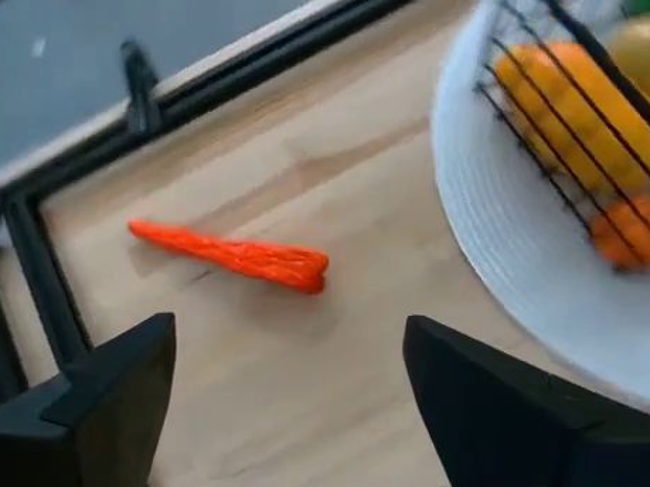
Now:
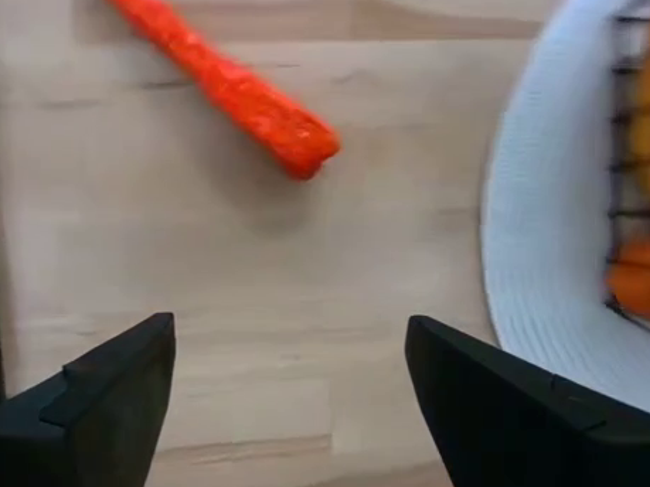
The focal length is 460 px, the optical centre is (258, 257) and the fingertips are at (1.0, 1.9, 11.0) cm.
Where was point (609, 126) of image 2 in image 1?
[517, 152]
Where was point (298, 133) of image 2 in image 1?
[296, 265]
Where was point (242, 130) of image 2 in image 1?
[263, 280]
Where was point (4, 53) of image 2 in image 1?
[100, 302]
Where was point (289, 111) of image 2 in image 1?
[284, 253]
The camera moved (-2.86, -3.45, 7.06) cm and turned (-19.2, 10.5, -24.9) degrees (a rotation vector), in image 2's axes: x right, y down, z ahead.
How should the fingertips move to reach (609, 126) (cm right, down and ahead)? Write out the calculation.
In image 1: (517, 152)
Lens distortion: small
Without the rotation = (517, 152) rotated by (19.2, -10.5, 24.9) degrees = (487, 103)
Disparity in x = 487 − 609 = -122 px
Pixels from centre = 487 − 258 = 229 px
Depth = (focal length × move right − pixels from centre × move ahead) ÷ disparity = (460 × (-2.86) − 229 × 7.06) ÷ (-122) = (-1315.6 − 1616.74) ÷ (-122) = -2932.34 ÷ (-122) = 24.0 cm
Right of the camera ≈ 18.6 cm
Down from the camera ≈ -7.0 cm
From the fingertips = (right, down, depth) − fingertips = (18.6, -7.0, 24.0) − (1.0, 1.9, 11.0) = (17.6, -8.9, 13.0) cm
Between the fingers? no
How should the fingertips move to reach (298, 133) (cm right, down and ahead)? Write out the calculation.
In image 1: (296, 265)
Lens distortion: small
Without the rotation = (296, 265) rotated by (19.2, -10.5, 24.9) degrees = (240, 108)
Disparity in x = 240 − 298 = -58 px
Pixels from centre = 240 − 258 = -18 px
Depth = (focal length × move right − pixels from centre × move ahead) ÷ disparity = (460 × (-2.86) − (-18) × 7.06) ÷ (-58) = (-1315.6 − (-127.08)) ÷ (-58) = -1188.52 ÷ (-58) = 20.5 cm
Right of the camera = (x − centre x) × depth ÷ focal length = (298 − 258) × 20.5 ÷ 460 = 1.8 cm
Down from the camera = (y − centre y) × depth ÷ focal length = (133 − 257) × 20.5 ÷ 460 = -5.5 cm
From the fingertips = (right, down, depth) − fingertips = (1.8, -5.5, 20.5) − (1.0, 1.9, 11.0) = (0.8, -7.4, 9.5) cm
Between the fingers? no
